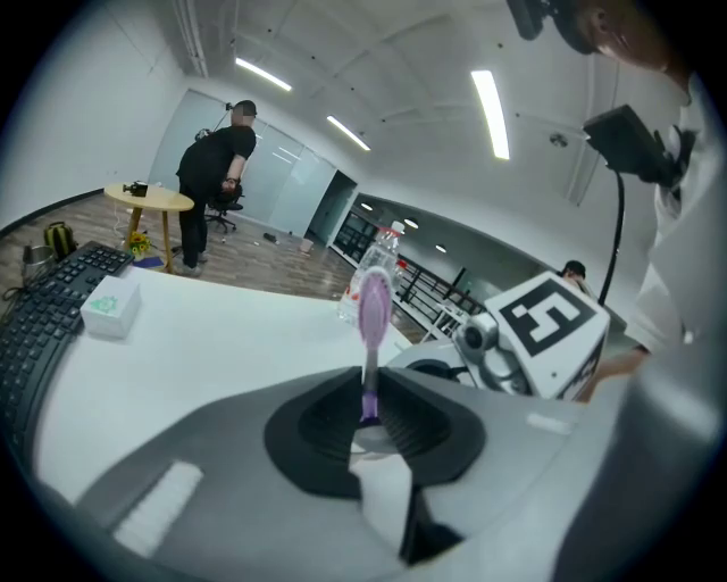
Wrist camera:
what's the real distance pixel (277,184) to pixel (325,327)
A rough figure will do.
477 cm.

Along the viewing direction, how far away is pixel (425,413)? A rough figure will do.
6 cm.

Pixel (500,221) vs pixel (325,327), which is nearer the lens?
Pixel (325,327).

